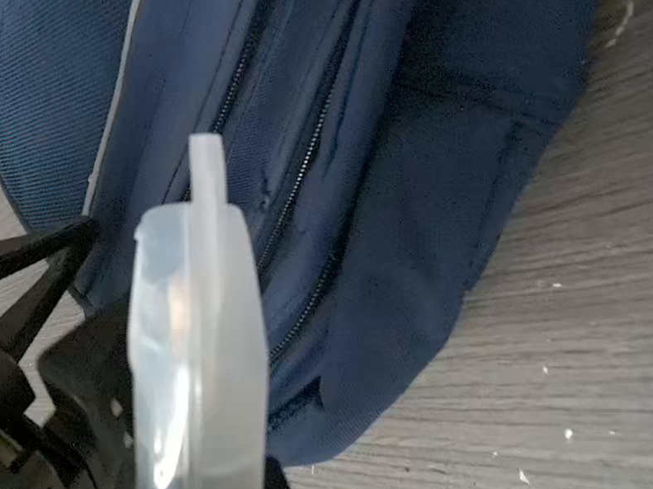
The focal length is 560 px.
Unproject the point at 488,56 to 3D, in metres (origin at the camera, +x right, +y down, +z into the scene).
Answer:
(0.043, -0.049, 0.160)

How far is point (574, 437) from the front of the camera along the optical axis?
0.193 meters

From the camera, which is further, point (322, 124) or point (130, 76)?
point (130, 76)

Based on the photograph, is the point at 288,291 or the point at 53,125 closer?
the point at 288,291

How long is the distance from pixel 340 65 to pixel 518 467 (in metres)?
0.136

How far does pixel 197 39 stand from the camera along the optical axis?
0.170 metres

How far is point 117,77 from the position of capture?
0.200m

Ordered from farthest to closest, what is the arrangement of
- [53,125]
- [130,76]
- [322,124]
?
[53,125], [130,76], [322,124]

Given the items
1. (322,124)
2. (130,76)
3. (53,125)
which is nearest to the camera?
(322,124)

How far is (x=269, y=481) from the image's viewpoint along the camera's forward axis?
7.9 centimetres

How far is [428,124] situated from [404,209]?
24 mm

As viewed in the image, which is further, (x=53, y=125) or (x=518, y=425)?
(x=53, y=125)

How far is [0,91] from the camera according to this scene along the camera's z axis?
0.240 metres

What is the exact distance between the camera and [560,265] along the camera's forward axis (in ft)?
0.616

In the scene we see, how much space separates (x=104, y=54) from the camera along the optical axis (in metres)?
0.220

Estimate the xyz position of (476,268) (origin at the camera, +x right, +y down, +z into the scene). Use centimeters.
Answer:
(4.2, 0.5, 17.9)

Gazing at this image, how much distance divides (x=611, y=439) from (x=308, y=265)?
0.316ft

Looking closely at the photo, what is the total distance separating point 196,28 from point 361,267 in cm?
8.7

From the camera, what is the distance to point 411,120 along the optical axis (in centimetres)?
16.5

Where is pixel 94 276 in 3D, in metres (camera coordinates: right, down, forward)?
(-0.104, 0.014, 0.236)

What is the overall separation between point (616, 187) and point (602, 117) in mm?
19

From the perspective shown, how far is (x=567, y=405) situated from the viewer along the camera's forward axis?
0.634 ft

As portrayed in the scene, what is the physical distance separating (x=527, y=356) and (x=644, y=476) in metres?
0.038
